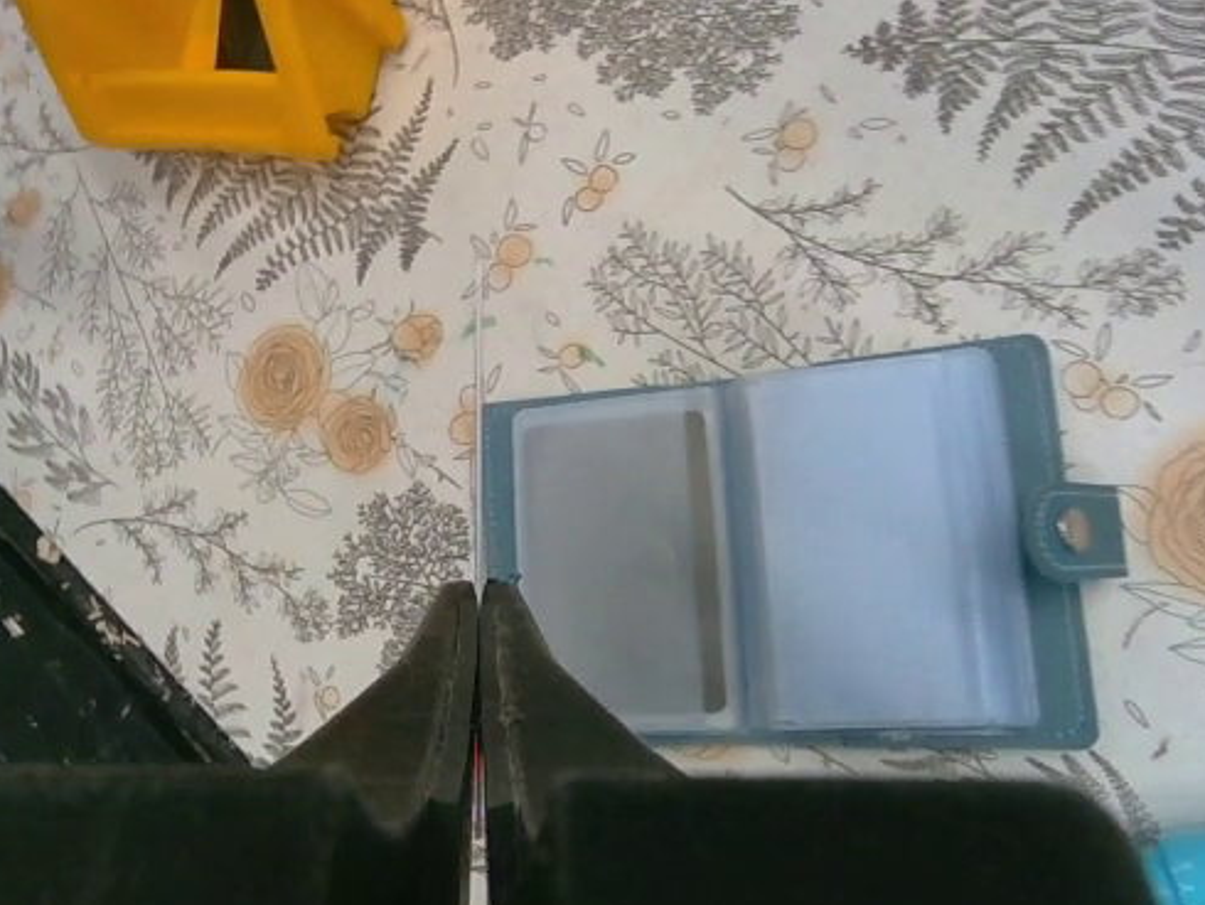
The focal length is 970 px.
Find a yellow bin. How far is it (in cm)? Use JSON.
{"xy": [212, 13], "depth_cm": 39.3}
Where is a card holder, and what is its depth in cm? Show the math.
Position in the image: (842, 552)
Opposite edges: (488, 542), (1122, 542)
Size in the image = 1122 - 488 = 634 px
Physical size ≈ 16.4 cm
Distance from the camera = focal length * physical size / size in the image = 970 * 16.4 / 634 = 25.1 cm
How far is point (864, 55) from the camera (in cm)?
28.1
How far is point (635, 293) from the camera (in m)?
0.301
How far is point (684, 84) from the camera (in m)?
0.304
